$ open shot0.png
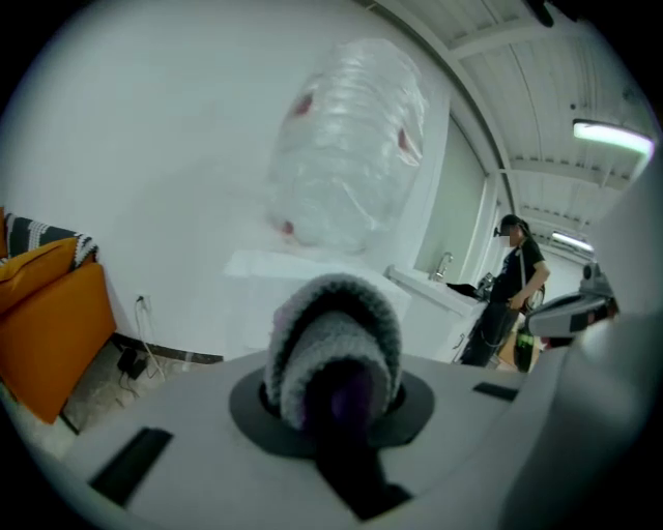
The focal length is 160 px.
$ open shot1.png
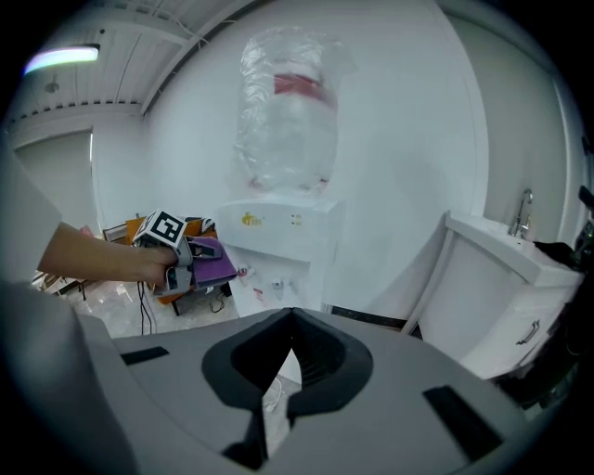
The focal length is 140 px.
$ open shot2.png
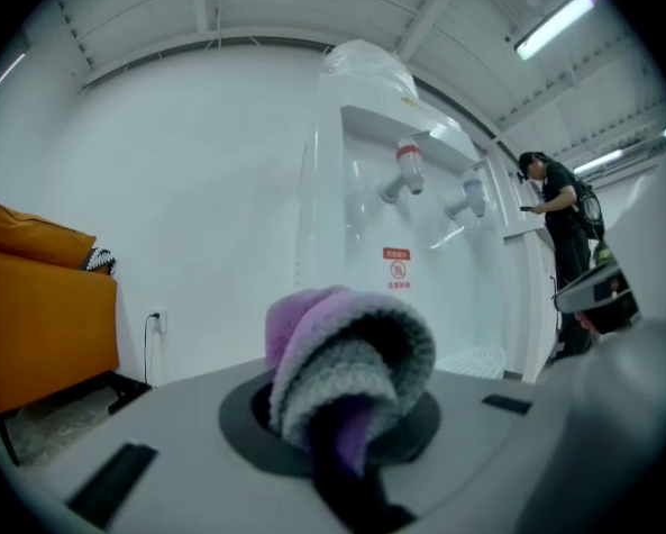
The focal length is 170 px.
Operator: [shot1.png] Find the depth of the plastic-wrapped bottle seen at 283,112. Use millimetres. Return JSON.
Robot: {"result_mm": 222}
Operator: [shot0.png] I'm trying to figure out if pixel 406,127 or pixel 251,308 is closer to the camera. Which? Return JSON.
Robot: {"result": "pixel 251,308"}
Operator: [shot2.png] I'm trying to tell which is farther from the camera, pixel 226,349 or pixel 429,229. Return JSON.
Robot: {"result": "pixel 226,349"}
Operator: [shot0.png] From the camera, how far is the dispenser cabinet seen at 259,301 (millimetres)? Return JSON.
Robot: {"result_mm": 161}
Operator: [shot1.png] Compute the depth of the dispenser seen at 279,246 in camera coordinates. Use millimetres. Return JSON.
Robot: {"result_mm": 261}
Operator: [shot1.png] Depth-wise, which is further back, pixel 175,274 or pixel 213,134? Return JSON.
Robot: {"result": "pixel 213,134"}
